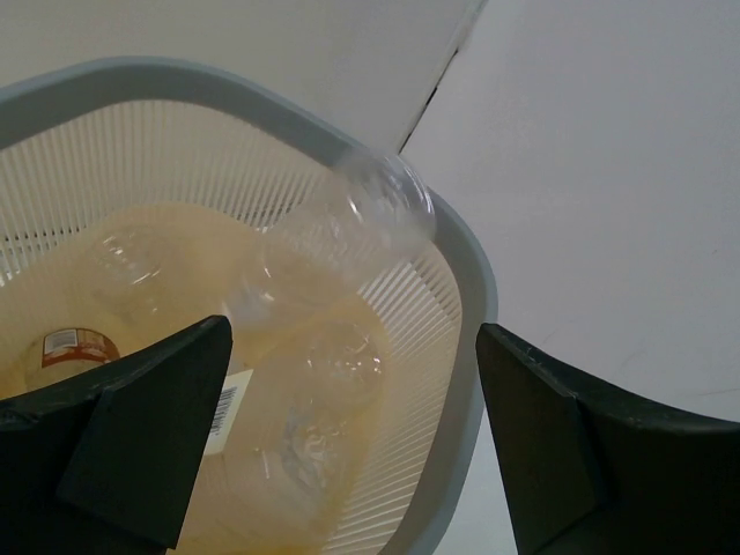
Input: From the camera's viewpoint, is the spot at (723,171) closer in than the spot at (64,148)?
Output: no
Input: Guess how far the spot at (730,193) is from the lens.
Output: 39.7 centimeters
Input: Compare the spot at (533,412) with the spot at (555,60): which one is closer to the camera?
Output: the spot at (533,412)
Input: What's the 3D distance the spot at (723,171) to the spot at (555,60)?
Output: 20.5 centimeters
Input: What's the z-distance of the spot at (483,359) from the camera?
Output: 14.2 centimeters
Input: what is distance of the spot at (84,424) to the camera
Output: 7.7 centimeters
